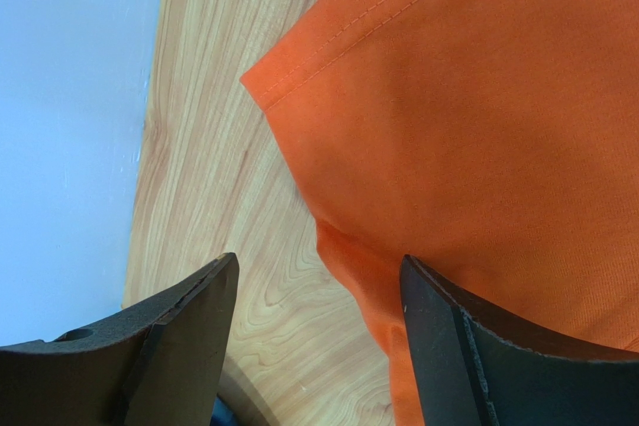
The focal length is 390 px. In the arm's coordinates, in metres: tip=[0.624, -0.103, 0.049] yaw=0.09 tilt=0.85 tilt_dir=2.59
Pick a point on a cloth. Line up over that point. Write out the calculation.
Cloth: pixel (483, 120)
Spot straight below the gripper: (357, 244)
Gap right in the picture ≈ 0.043 m
Gap up in the picture ≈ 0.057 m
Picture right, in the arm's axes = (cos(yaw), sin(yaw)) = (cos(0.09), sin(0.09)) = (0.996, 0.090)
Picture up, in the arm's axes = (-sin(yaw), cos(yaw)) = (-0.090, 0.996)
Move = gap right · picture right + gap up · picture up = 0.043 · (0.996, 0.090) + 0.057 · (-0.090, 0.996) = (0.038, 0.061) m
New position = tip + move = (0.624, -0.103) + (0.038, 0.061) = (0.662, -0.042) m
Length of the move = √(0.038² + 0.061²) = 0.072 m
Lined up before moving (within 0.02 m)? 0.072 ≥ 0.02, so no
